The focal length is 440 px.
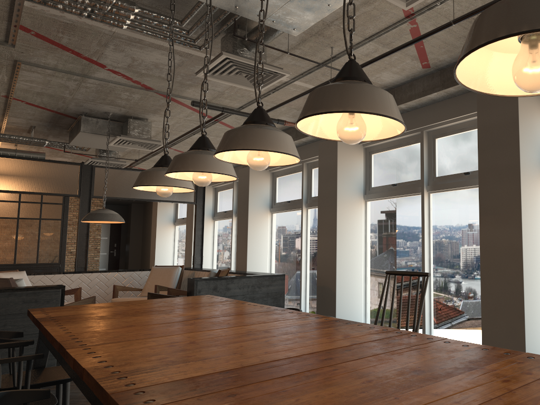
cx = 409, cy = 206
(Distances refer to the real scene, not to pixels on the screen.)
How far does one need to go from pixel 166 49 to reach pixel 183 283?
5.18m

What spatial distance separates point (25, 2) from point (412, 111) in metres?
3.69

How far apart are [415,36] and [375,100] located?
2.99 metres

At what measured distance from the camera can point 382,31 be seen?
3.92 meters

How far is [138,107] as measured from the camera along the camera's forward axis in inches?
235

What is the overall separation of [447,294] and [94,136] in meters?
5.73

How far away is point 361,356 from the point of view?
1.52 metres

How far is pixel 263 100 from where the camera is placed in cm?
575

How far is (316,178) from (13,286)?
13.1 feet

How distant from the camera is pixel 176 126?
6.89 m

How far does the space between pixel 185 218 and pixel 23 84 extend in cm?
703

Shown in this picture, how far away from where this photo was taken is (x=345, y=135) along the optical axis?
1408 mm

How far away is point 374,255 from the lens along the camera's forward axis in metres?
6.10

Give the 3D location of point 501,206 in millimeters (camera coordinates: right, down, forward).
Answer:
(848, -4, 4037)

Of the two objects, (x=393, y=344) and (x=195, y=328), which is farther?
(x=195, y=328)

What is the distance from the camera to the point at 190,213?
10.1 meters

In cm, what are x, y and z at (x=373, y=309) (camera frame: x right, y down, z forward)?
(-49, 141, 606)

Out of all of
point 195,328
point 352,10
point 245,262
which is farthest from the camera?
point 245,262

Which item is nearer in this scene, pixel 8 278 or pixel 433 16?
pixel 433 16

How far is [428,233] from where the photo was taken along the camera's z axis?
5.37m

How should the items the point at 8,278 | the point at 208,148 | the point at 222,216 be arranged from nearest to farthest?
the point at 208,148 → the point at 8,278 → the point at 222,216

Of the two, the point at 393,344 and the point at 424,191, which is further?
the point at 424,191

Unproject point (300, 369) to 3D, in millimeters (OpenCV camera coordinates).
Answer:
(-335, 507, 1365)
